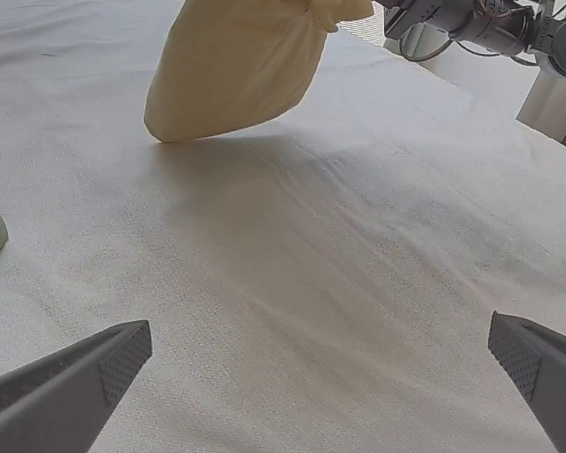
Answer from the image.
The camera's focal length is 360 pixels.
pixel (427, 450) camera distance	20.4 centimetres.
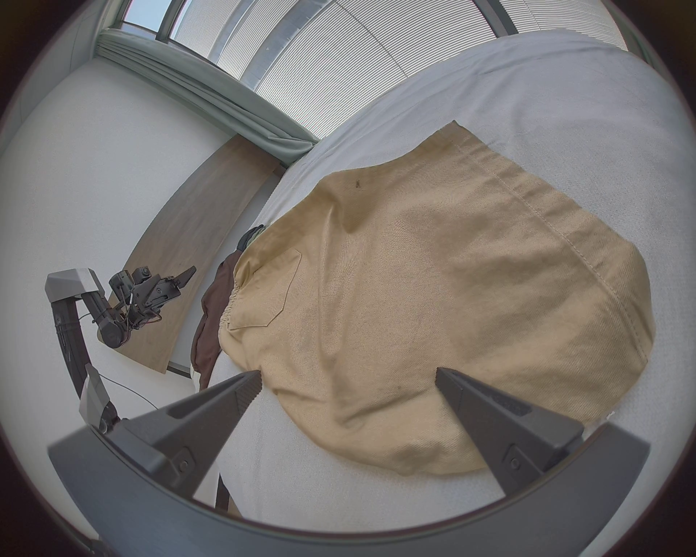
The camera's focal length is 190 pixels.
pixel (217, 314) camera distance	42.4 centimetres.
